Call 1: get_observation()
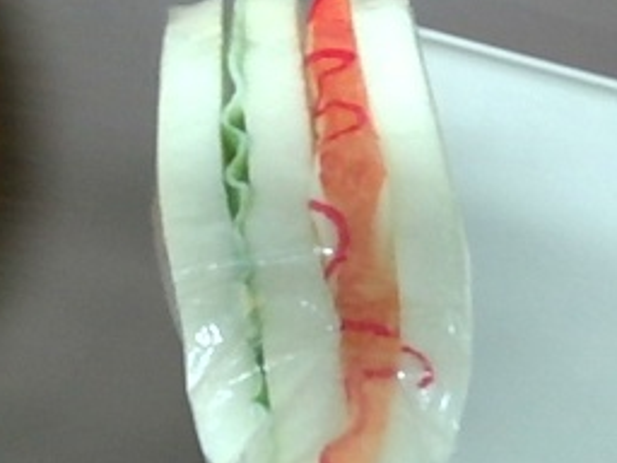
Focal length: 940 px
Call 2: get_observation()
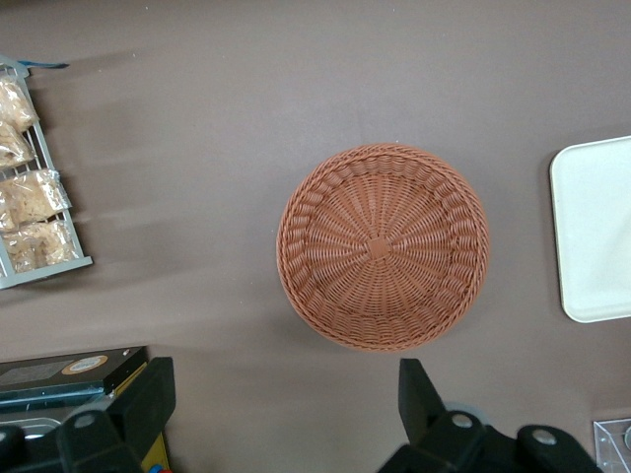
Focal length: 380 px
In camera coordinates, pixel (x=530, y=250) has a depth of 573 mm.
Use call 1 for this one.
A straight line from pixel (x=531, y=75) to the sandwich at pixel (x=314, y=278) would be 261 mm long.
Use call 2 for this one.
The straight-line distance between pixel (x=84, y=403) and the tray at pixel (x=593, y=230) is 758 mm.
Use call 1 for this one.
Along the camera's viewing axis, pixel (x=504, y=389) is 411 mm out.
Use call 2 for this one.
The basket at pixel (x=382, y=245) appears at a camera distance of 569 mm.
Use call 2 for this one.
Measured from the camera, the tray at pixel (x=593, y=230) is 562 mm away.
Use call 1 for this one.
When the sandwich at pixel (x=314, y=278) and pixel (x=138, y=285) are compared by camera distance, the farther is pixel (x=138, y=285).
